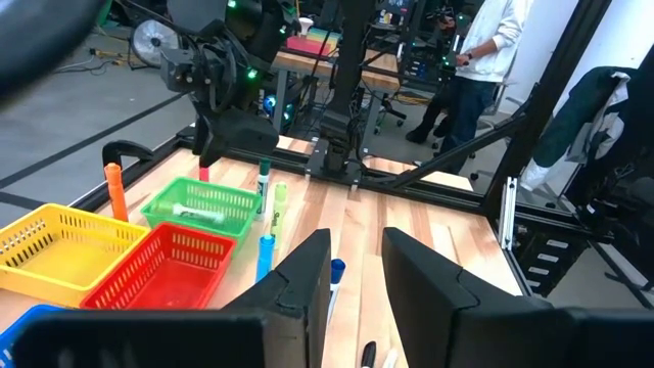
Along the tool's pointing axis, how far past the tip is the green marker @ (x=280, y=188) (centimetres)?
35.7
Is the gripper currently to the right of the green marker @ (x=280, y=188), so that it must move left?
yes
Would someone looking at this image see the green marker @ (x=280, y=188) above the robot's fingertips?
yes
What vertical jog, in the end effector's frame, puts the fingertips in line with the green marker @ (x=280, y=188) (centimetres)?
down 11.2
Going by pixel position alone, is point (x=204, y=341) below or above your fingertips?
below
